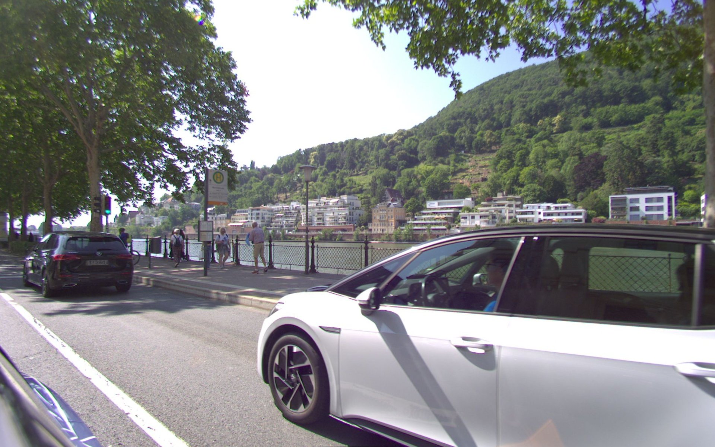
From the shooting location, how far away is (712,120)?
5026mm

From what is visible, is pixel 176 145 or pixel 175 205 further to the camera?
pixel 176 145

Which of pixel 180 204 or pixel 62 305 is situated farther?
pixel 180 204

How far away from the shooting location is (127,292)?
30.5 ft

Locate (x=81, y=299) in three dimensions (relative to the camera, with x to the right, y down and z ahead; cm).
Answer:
(-643, 178, 882)

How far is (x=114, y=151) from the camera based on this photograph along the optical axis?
2534 cm

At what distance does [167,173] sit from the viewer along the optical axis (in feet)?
86.0

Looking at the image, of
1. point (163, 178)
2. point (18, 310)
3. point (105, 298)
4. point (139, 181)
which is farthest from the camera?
point (139, 181)

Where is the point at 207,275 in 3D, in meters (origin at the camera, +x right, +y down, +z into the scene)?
(-5.54, 1.99, 14.21)

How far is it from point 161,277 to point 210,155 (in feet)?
38.7

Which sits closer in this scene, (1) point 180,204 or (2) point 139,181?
(1) point 180,204

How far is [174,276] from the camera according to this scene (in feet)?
44.2

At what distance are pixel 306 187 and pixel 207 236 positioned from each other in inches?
141

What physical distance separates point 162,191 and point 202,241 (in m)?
13.3

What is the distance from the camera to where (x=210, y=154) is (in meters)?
23.2

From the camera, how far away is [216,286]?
10.5m

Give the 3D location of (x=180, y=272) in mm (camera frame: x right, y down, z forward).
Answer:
(-7125, 2022, 15461)

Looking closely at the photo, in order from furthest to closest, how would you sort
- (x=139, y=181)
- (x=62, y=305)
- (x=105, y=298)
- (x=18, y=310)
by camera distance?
(x=139, y=181), (x=105, y=298), (x=62, y=305), (x=18, y=310)

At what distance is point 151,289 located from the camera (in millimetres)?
11079

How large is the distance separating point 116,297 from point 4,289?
390cm

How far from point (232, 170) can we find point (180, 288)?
14852 millimetres

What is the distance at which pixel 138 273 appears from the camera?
898 centimetres

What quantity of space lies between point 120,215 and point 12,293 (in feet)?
79.3
